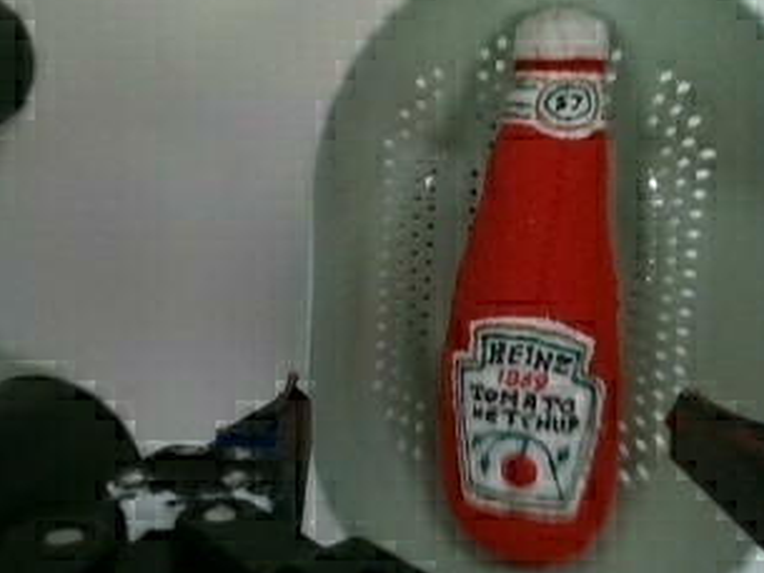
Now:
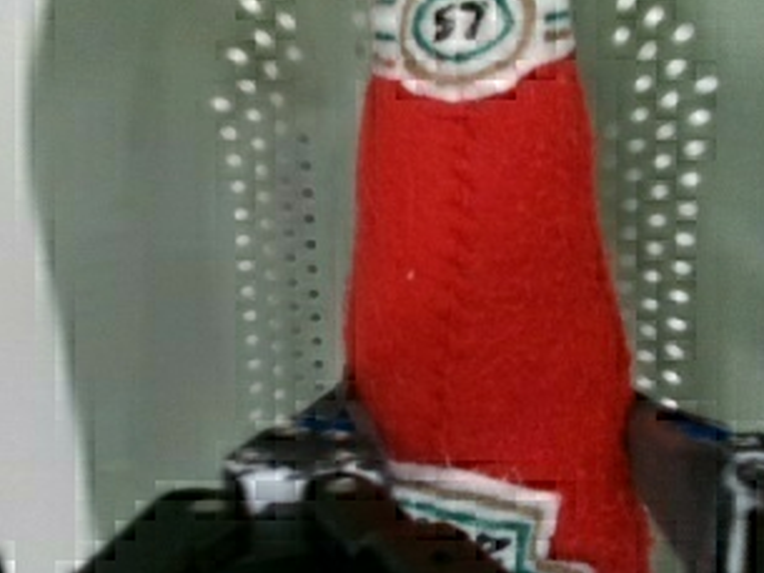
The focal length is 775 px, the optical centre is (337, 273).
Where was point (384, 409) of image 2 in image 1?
moved
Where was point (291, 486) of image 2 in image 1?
moved
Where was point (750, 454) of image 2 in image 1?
on the gripper
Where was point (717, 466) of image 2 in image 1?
on the gripper
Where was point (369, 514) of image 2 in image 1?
on the gripper
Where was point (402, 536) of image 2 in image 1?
on the gripper
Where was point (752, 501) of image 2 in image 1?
on the gripper
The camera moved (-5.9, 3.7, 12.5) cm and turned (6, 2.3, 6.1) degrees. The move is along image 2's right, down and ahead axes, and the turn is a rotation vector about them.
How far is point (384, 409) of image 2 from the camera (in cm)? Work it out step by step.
In image 1: it moved, so can't triangulate
Estimated depth ≈ 15.0 cm
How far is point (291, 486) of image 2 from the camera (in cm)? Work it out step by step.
In image 1: it moved, so can't triangulate
Estimated depth ≈ 11.3 cm
